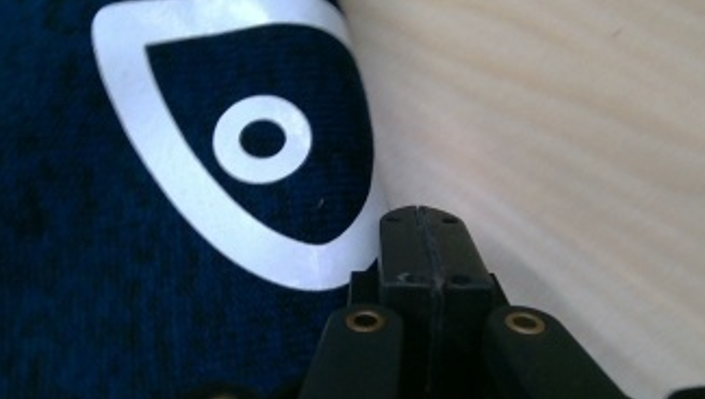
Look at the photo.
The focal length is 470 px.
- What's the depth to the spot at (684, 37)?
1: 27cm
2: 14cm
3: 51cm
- 2: 14cm
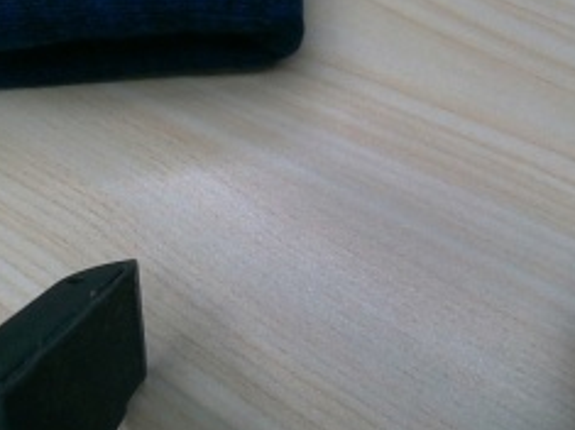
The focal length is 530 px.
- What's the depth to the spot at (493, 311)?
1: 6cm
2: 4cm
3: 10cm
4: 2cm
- 3: 10cm
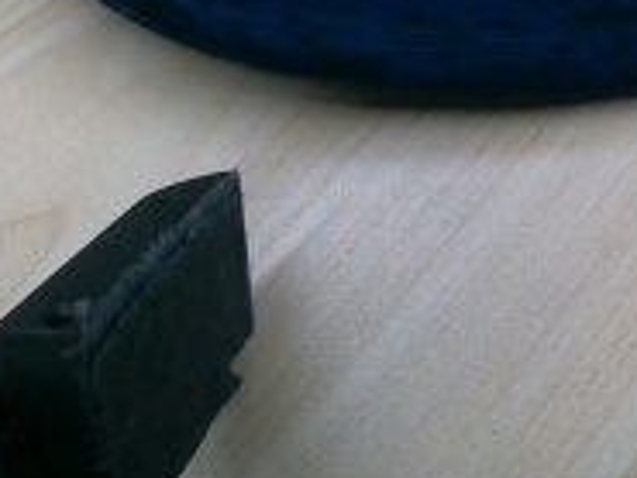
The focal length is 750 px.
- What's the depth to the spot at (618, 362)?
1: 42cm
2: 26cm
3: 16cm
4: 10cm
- 4: 10cm
